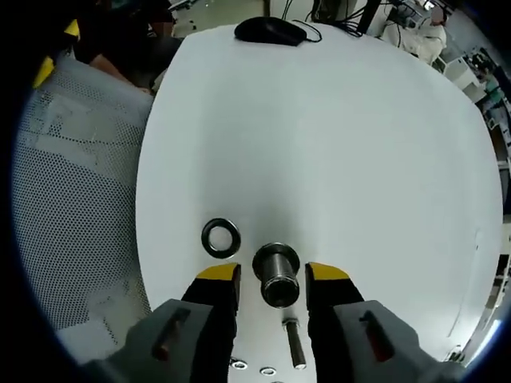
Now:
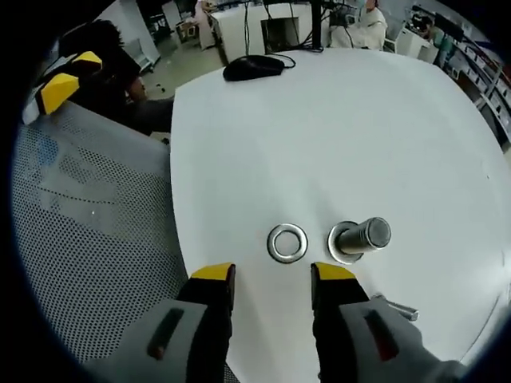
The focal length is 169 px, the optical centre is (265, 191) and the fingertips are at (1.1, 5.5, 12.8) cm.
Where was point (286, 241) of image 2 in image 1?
[220, 235]
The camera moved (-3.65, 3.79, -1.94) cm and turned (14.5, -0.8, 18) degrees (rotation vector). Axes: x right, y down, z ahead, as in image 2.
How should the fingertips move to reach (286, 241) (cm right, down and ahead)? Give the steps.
Same point in image 1: (220, 235)
Lens distortion: small
With the camera's turn undone = (220, 235) rotated by (-14.5, 0.8, -18) degrees = (242, 298)
Parallax in y = 298 - 241 = 57 px
Pixels from centre = 298 - 191 = 107 px
Depth = (focal length × move down - pixels from centre × move ahead) / parallax = (169 × 3.79 - 107 × (-1.94)) / 57 = (640.51 - (-207.58)) / 57 = 848.09 / 57 = 14.9 cm
Right of the camera ≈ 1.8 cm
Down from the camera ≈ 4.6 cm
From the fingertips = (right, down, depth) - fingertips = (1.8, 4.6, 14.9) - (1.1, 5.5, 12.8) = (0.7, -0.9, 2.1) cm
Between the fingers? no
